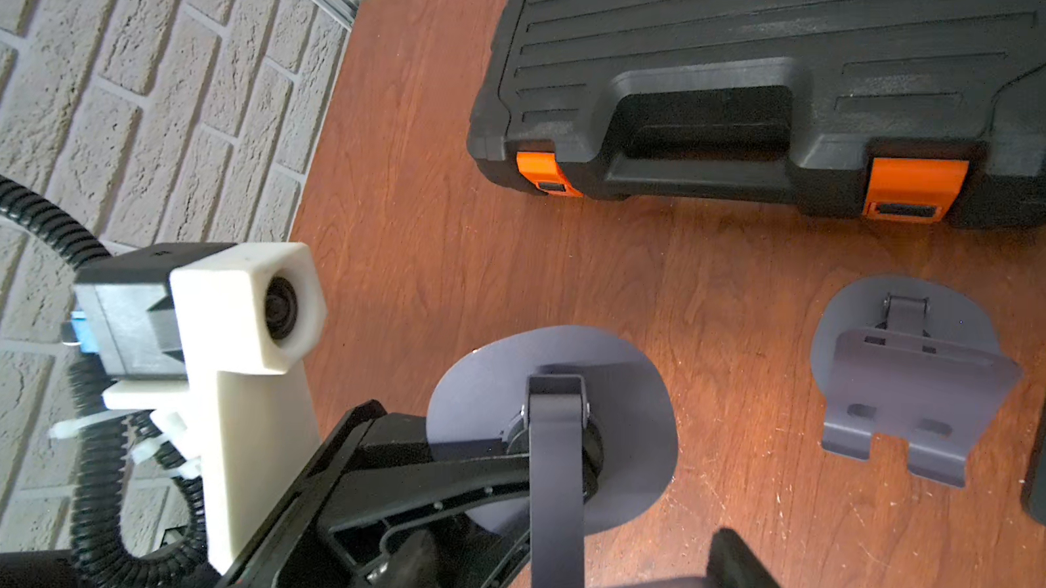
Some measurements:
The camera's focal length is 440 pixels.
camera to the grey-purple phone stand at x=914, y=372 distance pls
183 millimetres

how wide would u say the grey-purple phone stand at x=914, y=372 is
93 millimetres

